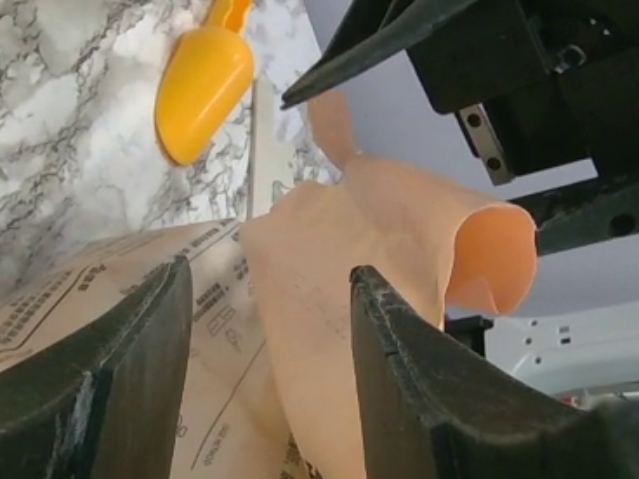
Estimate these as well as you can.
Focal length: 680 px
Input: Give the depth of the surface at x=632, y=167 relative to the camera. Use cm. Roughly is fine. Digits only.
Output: 24
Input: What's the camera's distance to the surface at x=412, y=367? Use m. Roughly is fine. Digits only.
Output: 0.09
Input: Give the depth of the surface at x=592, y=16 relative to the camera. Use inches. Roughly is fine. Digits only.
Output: 9
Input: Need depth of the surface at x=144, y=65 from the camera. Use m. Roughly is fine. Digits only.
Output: 0.45
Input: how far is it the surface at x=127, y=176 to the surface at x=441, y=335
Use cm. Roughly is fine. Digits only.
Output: 34
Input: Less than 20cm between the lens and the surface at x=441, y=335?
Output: Yes.
